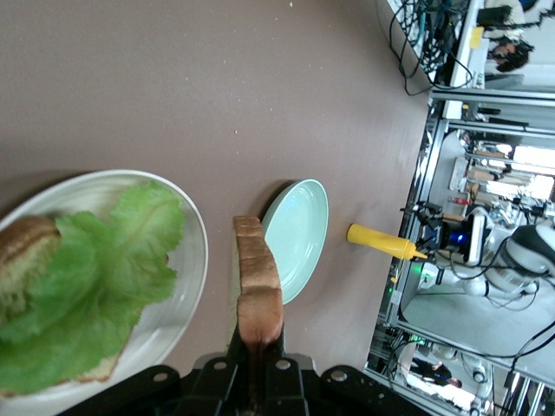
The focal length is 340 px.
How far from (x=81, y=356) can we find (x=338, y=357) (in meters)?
0.94

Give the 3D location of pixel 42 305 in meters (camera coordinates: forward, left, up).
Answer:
(0.208, 0.149, -0.059)

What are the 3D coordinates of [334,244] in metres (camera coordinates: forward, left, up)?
(0.754, -0.121, -0.074)

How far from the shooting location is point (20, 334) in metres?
0.20

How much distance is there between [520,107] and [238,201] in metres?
1.12

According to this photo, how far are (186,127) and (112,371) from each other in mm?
229

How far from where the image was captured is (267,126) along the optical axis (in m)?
0.43

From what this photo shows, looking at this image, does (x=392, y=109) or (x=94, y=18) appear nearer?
(x=94, y=18)

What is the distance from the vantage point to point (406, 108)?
1.00 metres

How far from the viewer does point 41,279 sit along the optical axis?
0.20 m

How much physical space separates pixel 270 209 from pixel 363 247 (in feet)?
1.91

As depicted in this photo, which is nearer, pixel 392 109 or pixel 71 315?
pixel 71 315

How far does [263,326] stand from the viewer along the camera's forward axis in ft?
0.43

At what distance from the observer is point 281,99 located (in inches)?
17.43

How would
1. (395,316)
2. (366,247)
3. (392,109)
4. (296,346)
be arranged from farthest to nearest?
1. (395,316)
2. (366,247)
3. (392,109)
4. (296,346)

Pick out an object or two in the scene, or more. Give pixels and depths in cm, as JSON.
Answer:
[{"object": "bread slice", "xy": [23, 254], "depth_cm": 19.5}, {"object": "lettuce", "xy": [96, 276], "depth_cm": 24.1}]

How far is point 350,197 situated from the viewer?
2.521ft

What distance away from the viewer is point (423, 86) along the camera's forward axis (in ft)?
3.68
